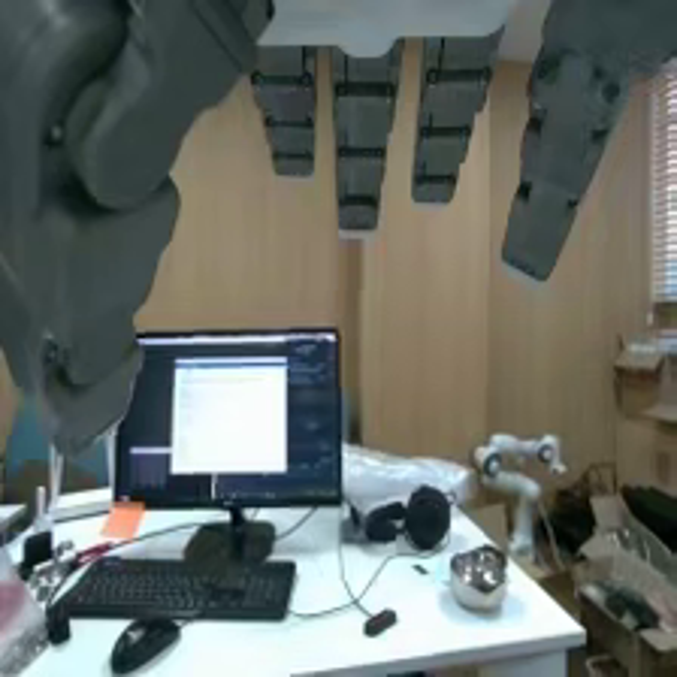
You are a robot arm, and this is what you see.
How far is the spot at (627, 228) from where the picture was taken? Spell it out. Three hundred three centimetres
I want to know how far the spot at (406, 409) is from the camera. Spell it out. Two hundred sixty-two centimetres
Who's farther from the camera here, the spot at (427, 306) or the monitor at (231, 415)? The spot at (427, 306)
